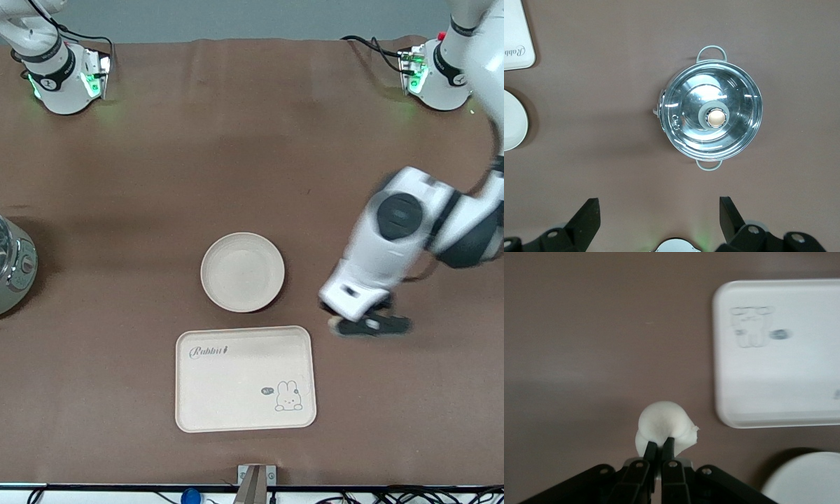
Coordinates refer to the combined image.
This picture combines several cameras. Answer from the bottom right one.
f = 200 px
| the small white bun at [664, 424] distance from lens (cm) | 16.1 |
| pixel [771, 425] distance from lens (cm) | 31.0 |
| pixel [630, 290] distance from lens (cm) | 30.9 |
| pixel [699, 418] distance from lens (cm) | 31.1 |
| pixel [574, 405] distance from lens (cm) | 30.7 |
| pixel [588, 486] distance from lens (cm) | 9.9 |
